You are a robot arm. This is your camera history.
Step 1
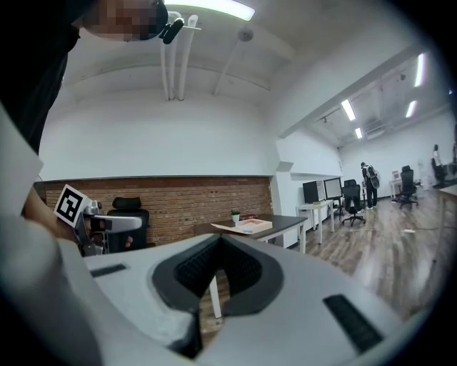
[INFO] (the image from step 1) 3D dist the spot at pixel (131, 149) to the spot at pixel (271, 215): 2.20 m.
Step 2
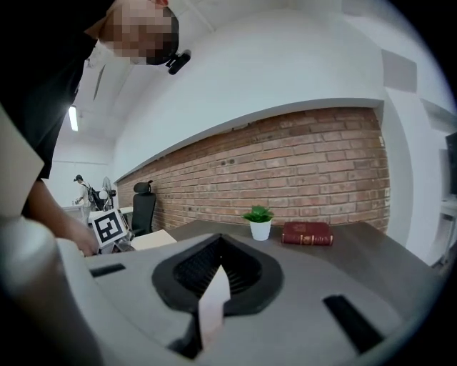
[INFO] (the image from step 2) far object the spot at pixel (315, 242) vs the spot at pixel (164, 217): The spot at pixel (164, 217).
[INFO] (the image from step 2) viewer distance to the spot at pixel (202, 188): 0.88 m.
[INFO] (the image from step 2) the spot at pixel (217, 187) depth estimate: 0.81 m.
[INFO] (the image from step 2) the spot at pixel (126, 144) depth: 1.81 m.
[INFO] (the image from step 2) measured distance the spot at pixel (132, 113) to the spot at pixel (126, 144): 0.72 m.
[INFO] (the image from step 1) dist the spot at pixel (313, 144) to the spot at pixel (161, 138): 4.13 m.
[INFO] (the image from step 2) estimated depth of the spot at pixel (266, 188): 0.63 m.
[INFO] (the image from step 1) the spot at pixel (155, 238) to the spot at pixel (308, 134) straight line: 4.61 m.
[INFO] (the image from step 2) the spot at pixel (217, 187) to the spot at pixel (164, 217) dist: 0.89 m.
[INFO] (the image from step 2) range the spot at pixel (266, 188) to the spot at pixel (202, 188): 0.50 m.
